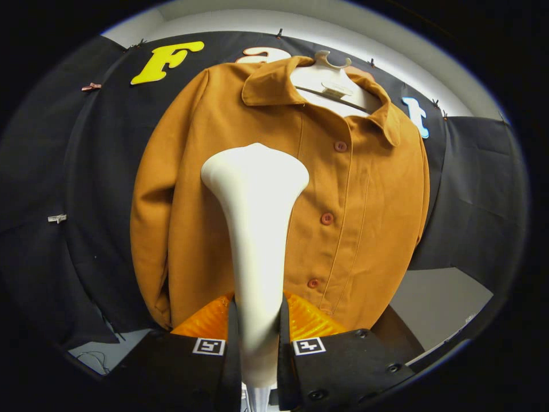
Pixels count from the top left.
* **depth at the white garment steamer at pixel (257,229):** 11.7 cm
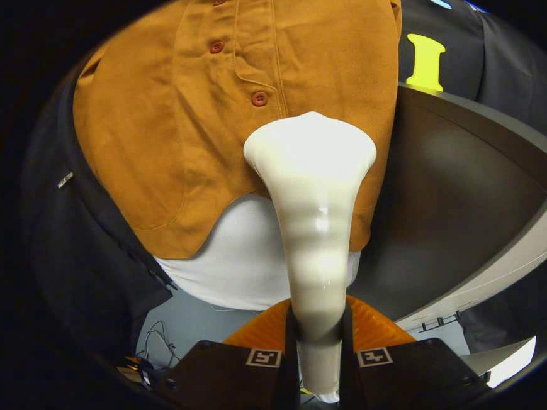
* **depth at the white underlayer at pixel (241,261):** 27.5 cm
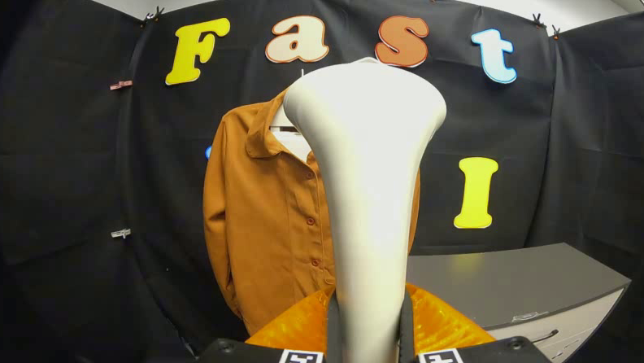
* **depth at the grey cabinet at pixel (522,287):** 38.6 cm
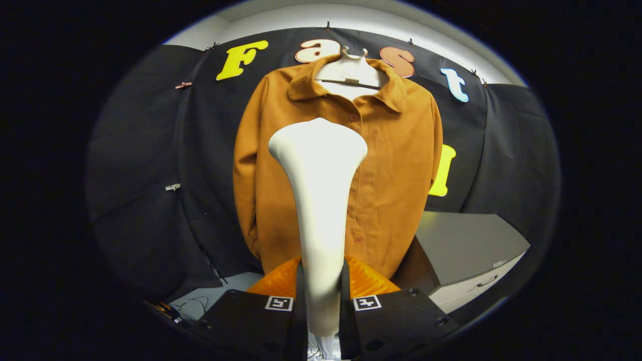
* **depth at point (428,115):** 27.1 cm
